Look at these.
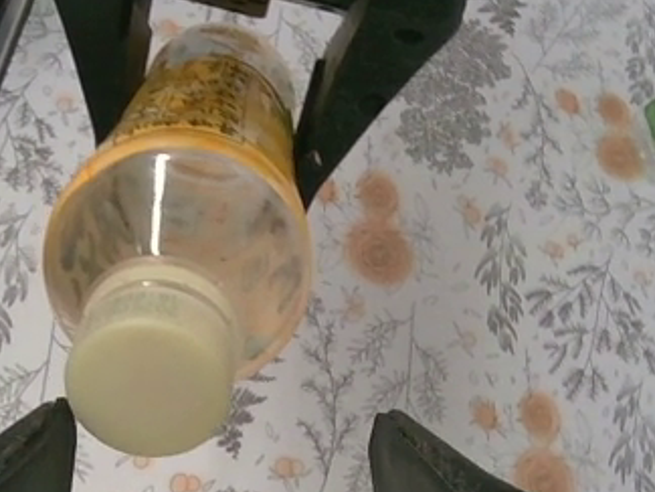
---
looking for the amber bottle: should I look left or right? left
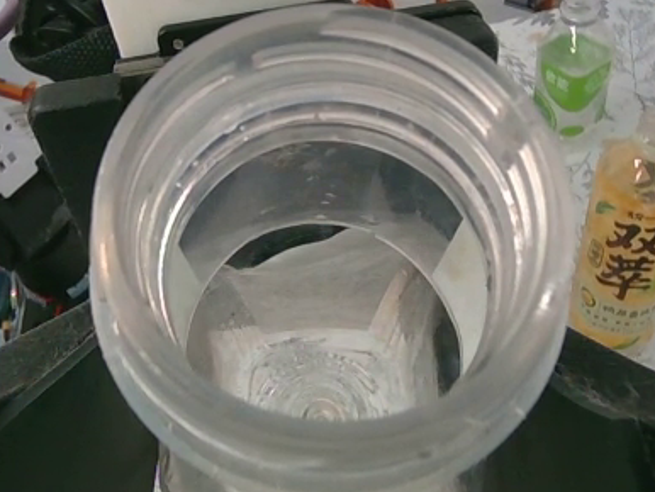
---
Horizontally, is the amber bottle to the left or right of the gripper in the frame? right
